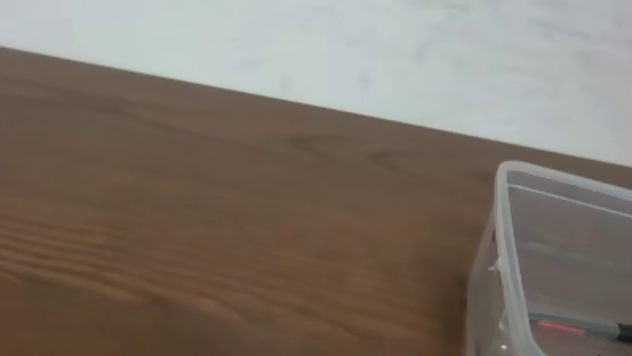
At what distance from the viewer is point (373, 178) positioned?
50.3 cm

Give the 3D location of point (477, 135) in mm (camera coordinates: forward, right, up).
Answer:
(627, 198, 52)

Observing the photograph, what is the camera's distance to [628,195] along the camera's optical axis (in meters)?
0.335

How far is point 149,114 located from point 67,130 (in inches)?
3.26

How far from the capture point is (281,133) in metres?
0.554

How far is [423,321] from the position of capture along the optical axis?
34.4 cm

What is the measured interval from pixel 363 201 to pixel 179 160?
0.170 m

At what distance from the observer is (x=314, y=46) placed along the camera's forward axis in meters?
0.586

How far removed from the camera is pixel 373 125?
612mm

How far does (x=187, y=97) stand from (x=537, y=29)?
39.3 cm

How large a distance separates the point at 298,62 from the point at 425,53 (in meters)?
0.143

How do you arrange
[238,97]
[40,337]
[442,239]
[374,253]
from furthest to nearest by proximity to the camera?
[238,97]
[442,239]
[374,253]
[40,337]

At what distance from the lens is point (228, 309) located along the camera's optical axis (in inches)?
12.82

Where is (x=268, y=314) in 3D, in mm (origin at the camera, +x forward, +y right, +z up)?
(327, -30, -88)

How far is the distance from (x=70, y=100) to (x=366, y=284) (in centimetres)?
36.7

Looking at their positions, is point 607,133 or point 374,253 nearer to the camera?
point 374,253

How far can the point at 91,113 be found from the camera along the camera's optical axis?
51.9 centimetres

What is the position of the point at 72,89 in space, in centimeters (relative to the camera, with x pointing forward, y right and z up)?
(55.7, -25.9, 9.4)

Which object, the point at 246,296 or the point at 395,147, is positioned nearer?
the point at 246,296

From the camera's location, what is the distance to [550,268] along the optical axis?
0.375 metres

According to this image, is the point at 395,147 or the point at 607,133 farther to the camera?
the point at 607,133

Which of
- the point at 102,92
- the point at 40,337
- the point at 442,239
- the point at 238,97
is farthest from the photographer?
the point at 238,97

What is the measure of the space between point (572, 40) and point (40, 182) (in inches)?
21.39
